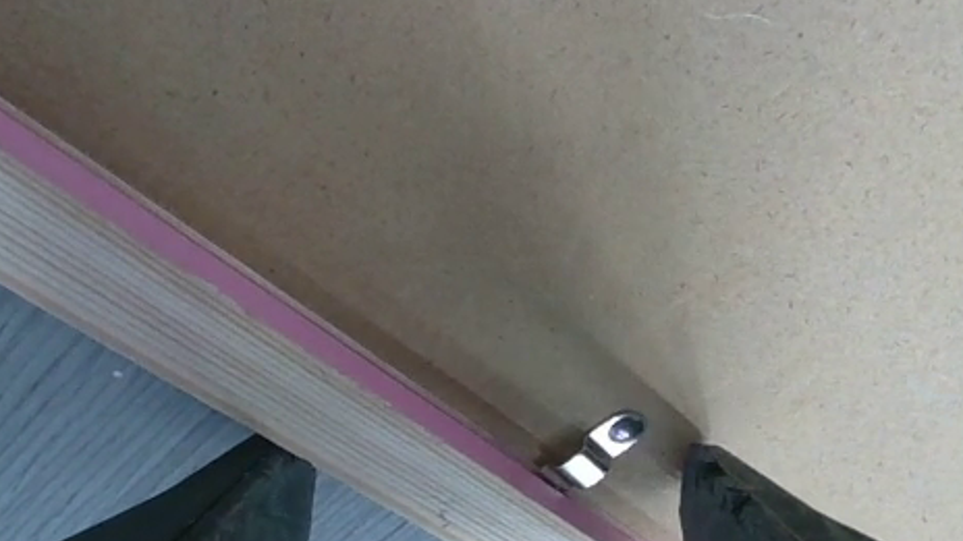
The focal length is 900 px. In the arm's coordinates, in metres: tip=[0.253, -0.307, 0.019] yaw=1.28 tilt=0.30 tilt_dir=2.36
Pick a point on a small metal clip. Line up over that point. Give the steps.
Small metal clip: at (575, 473)
Where the gripper would land: (493, 456)
Error right in the picture ≈ 0.015 m
Error up in the picture ≈ -0.007 m
Picture right, in the arm's axes = (cos(yaw), sin(yaw)) = (cos(1.28), sin(1.28)) = (0.287, 0.958)
Picture up, in the arm's axes = (-sin(yaw), cos(yaw)) = (-0.958, 0.287)
Move = error right · picture right + error up · picture up = 0.015 · (0.287, 0.958) + (-0.007) · (-0.958, 0.287) = (0.011, 0.012) m
Goal = tip + move = (0.253, -0.307) + (0.011, 0.012) = (0.264, -0.295) m
Distance to move = √(0.011² + 0.012²) = 0.016 m
Lined up before the move (within 0.02 m)? 0.016 < 0.02, so yes
